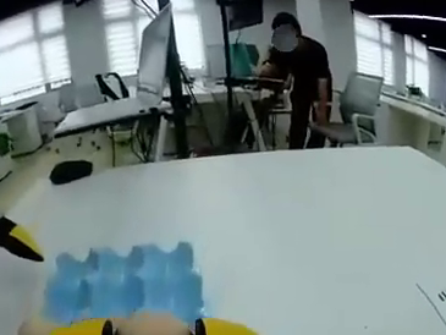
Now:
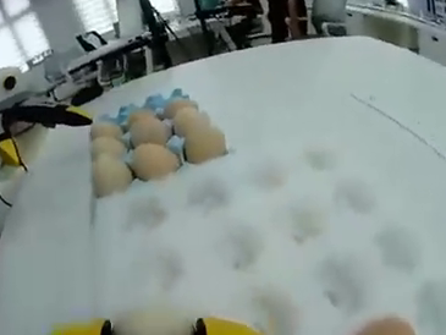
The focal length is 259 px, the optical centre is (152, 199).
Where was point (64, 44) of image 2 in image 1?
[84, 77]
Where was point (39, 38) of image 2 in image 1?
[63, 63]
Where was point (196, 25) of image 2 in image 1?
[221, 91]
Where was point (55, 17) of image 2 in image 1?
[84, 47]
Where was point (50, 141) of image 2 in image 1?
hidden
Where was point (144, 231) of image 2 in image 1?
out of view
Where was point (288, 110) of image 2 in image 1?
[341, 326]
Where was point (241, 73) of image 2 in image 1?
[278, 207]
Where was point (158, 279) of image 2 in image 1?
out of view
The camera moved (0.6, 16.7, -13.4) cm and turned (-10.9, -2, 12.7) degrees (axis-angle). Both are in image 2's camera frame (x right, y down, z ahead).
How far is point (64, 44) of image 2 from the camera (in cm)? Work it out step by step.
Match in image 1: (84, 77)
Lens distortion: too large to triangulate
Depth by eye ≈ 346.3 cm
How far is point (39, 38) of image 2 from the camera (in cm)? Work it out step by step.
Match in image 1: (63, 63)
Lens distortion: too large to triangulate
Depth by eye ≈ 330.7 cm
